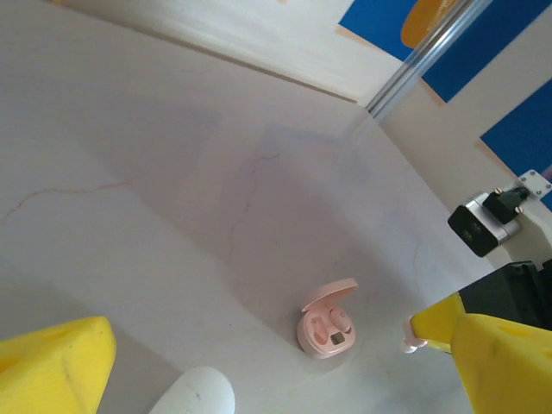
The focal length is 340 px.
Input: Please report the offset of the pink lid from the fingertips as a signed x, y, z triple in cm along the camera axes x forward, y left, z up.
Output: 18.1, -3.9, -3.7
